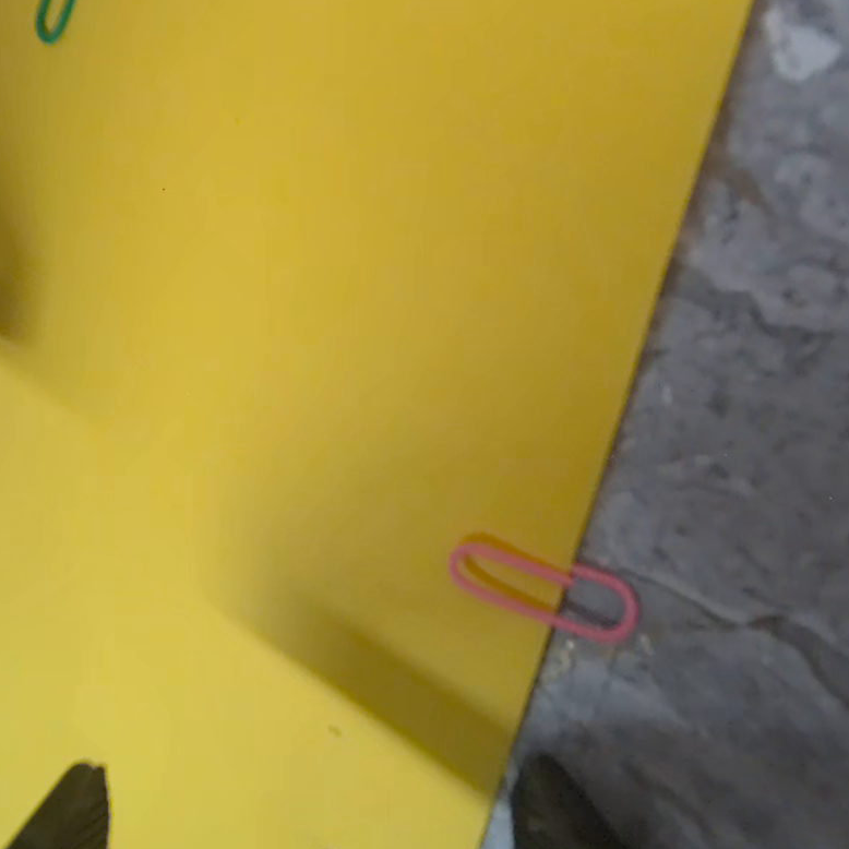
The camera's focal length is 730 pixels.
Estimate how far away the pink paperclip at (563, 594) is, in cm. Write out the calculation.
True span ≈ 2.3 cm
Edges: (450, 560), (639, 618)
Span in the image = √((639 - 450)² + (618 - 560)²) = 198 px
Depth = focal length · true span / span in the image = 730 · 2.3 / 198 = 8.5 cm
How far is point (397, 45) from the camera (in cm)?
8.9
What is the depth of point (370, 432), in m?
0.101
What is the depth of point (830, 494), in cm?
7.3
